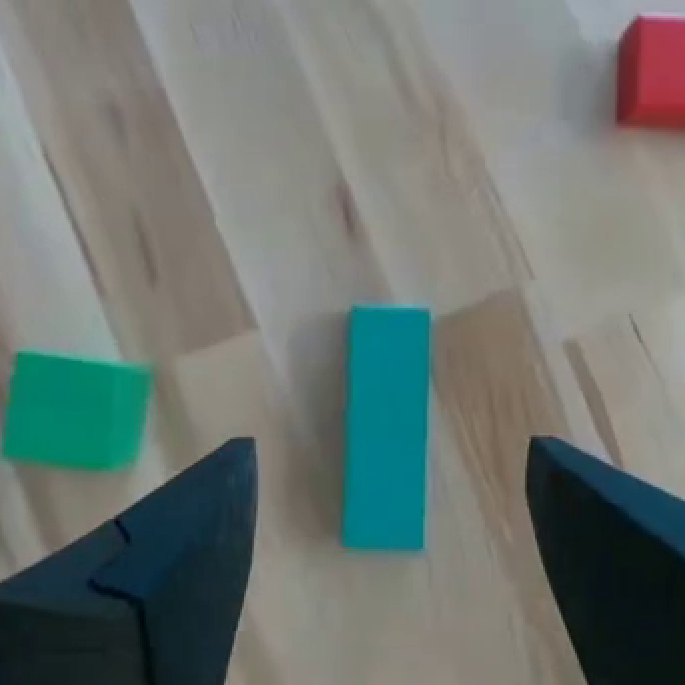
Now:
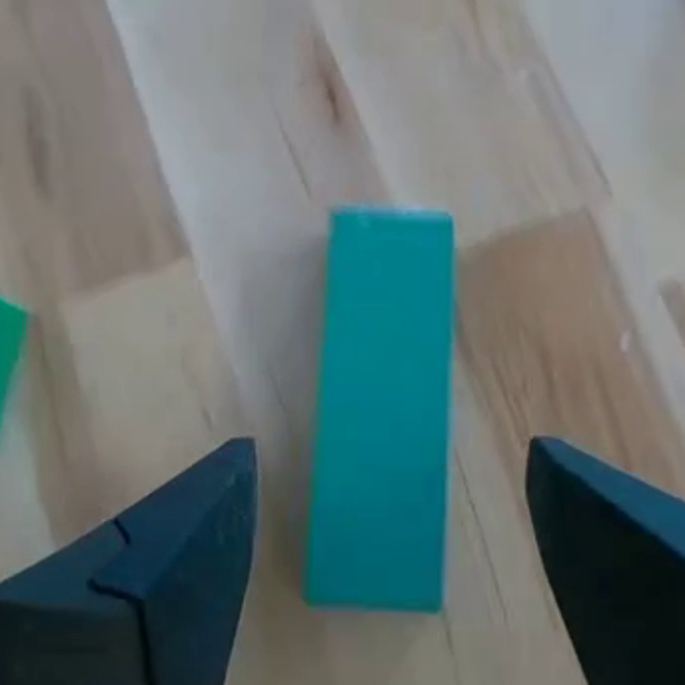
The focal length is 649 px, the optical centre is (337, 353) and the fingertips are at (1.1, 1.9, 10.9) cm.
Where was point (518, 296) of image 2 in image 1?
[472, 348]
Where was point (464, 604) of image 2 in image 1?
[438, 546]
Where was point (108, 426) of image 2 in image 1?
[209, 442]
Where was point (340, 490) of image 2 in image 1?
[364, 484]
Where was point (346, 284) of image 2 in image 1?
[363, 354]
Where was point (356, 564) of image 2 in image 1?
[374, 527]
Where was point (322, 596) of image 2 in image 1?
[352, 544]
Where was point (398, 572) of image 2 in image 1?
[397, 528]
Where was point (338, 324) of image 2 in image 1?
[359, 380]
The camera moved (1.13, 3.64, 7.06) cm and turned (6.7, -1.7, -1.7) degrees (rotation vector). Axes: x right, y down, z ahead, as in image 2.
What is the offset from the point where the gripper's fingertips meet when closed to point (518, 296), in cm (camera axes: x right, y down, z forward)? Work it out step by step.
Match in image 1: (472, 348)
Lens distortion: small
With the camera's turn undone = (472, 348) rotated by (-6.7, 1.7, 1.7) degrees = (492, 429)
Shift in y = 429 - 296 = 133 px
Pixels from centre = 429 - 353 = 76 px
Depth = (focal length × move down - pixels from centre × move ahead) / shift = (649 × 3.64 - 76 × 7.06) / 133 = (2362.36 - 536.56) / 133 = 1825.8 / 133 = 13.7 cm
Right of the camera = (x - centre x) × depth / focal length = (518 - 337) × 13.7 / 649 = 3.8 cm
Down from the camera = (y - centre y) × depth / focal length = (296 - 353) × 13.7 / 649 = -1.2 cm
Offset = (right, down, depth) - fingertips = (3.8, -1.2, 13.7) - (1.1, 1.9, 10.9) = (2.7, -3.1, 2.8) cm
Between the fingers? no
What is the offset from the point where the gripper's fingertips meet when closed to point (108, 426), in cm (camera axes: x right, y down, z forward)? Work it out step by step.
Match in image 1: (209, 442)
Lens distortion: small
With the camera's turn undone = (209, 442) rotated by (-6.7, 1.7, 1.7) degrees = (222, 517)
Shift in x = 222 - 108 = 114 px
Pixels from centre = 222 - 337 = -115 px
Depth = (focal length × move right - pixels from centre × move ahead) / shift = (649 × 1.13 - (-115) × 7.06) / 114 = (733.37 - (-811.9)) / 114 = 1545.27 / 114 = 13.6 cm
Right of the camera = (x - centre x) × depth / focal length = (108 - 337) × 13.6 / 649 = -4.8 cm
Down from the camera = (y - centre y) × depth / focal length = (426 - 353) × 13.6 / 649 = 1.5 cm
Offset = (right, down, depth) - fingertips = (-4.8, 1.5, 13.6) - (1.1, 1.9, 10.9) = (-5.9, -0.4, 2.7) cm
Between the fingers? no
